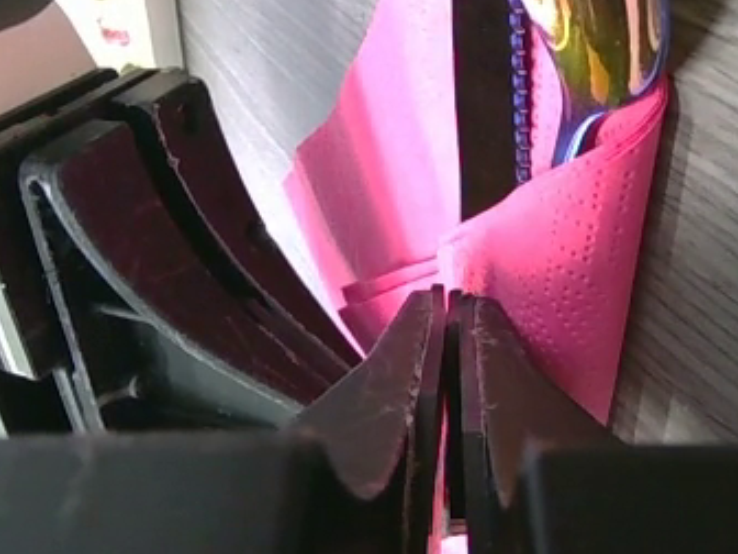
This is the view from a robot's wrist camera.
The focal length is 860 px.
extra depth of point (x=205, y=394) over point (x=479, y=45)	3.0 in
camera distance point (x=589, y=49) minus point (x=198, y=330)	-3.5 in
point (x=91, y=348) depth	7.6 in
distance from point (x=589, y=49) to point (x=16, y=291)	5.1 in
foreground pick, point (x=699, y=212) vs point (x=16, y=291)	point (x=699, y=212)
